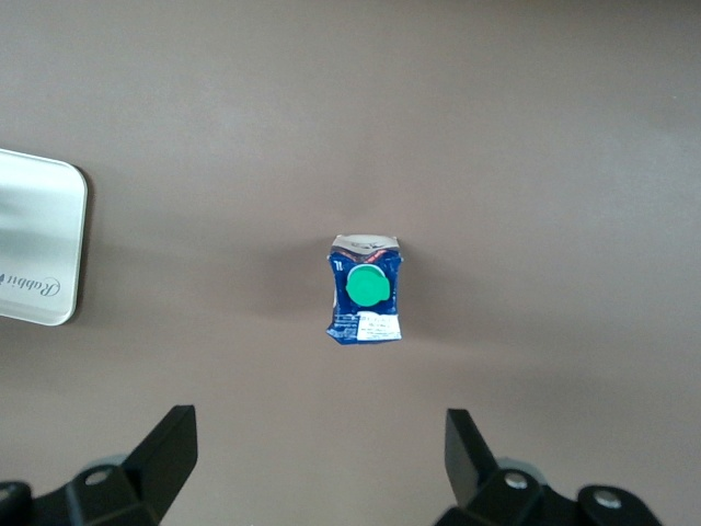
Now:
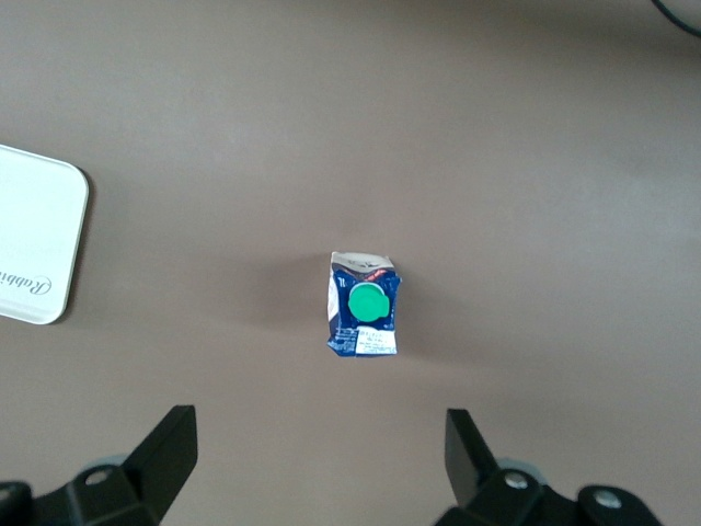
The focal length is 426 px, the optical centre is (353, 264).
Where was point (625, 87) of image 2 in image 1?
[650, 30]
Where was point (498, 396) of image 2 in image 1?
[522, 377]
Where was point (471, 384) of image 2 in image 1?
[492, 366]
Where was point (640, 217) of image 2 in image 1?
[672, 176]
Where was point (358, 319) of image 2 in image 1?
[358, 304]
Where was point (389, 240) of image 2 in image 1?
[396, 219]
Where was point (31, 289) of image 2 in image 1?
[41, 291]
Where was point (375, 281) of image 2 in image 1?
[374, 262]
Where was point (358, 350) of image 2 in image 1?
[360, 336]
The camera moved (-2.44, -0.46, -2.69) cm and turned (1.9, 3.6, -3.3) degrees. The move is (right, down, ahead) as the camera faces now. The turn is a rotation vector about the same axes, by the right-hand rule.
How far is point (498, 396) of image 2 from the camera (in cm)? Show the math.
Same point in image 1: (522, 377)
Lens distortion: small
Corrected for the turn = (522, 377) rotated by (-1.9, -3.6, 3.3) degrees = (486, 398)
Disparity in x = 486 - 498 = -12 px
Pixels from centre = 486 - 353 = 133 px
Depth = (focal length * move right - pixels from centre * move ahead) / disparity = (426 * (-2.44) - 133 * (-2.69)) / (-12) = (-1039.44 - (-357.77)) / (-12) = -681.67 / (-12) = 56.8 cm
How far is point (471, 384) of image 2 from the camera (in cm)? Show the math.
Same point in image 1: (492, 366)
Lens distortion: small
Corrected for the turn = (492, 366) rotated by (-1.9, -3.6, 3.3) degrees = (458, 386)
Disparity in x = 458 - 471 = -13 px
Pixels from centre = 458 - 353 = 105 px
Depth = (focal length * move right - pixels from centre * move ahead) / disparity = (426 * (-2.44) - 105 * (-2.69)) / (-13) = (-1039.44 - (-282.45)) / (-13) = -756.99 / (-13) = 58.2 cm
